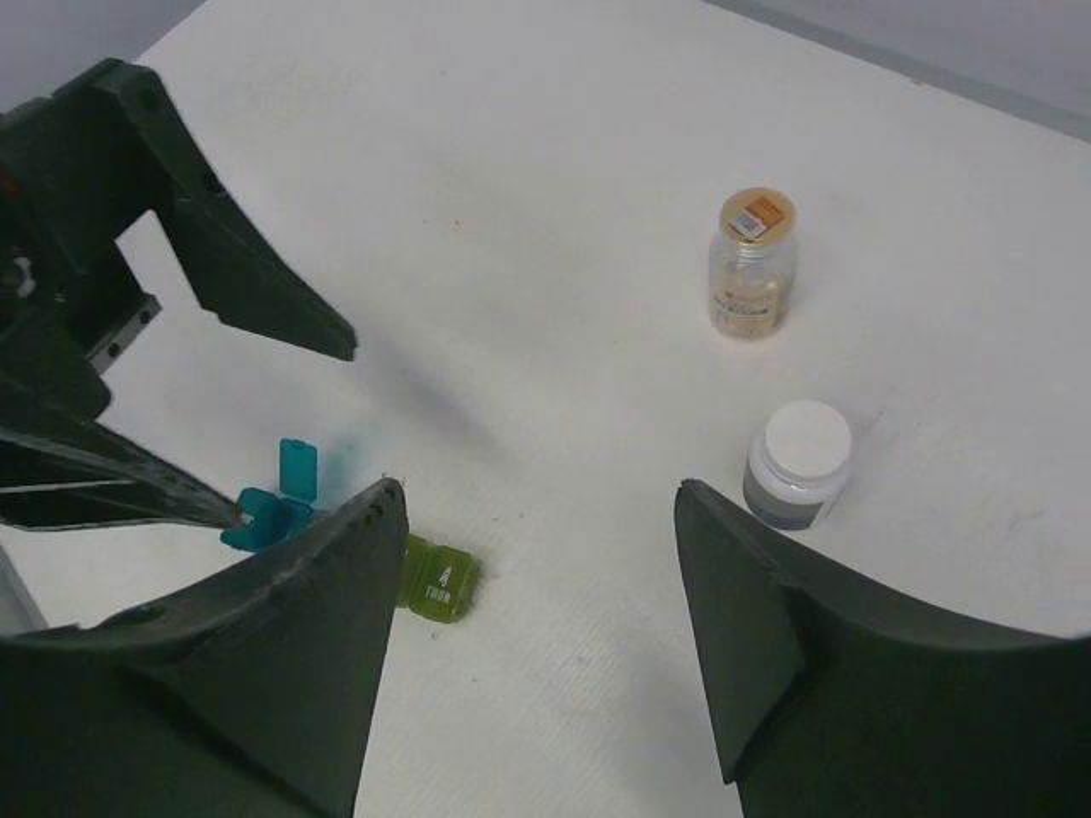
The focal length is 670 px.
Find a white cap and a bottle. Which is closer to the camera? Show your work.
White cap: at (808, 435), depth ≈ 30.9 cm
Bottle: at (752, 256), depth ≈ 35.8 cm
Compare the depths: 30.9 < 35.8
Answer: white cap
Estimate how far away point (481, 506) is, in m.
0.42
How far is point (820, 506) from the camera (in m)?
0.33
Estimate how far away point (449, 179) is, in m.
0.54
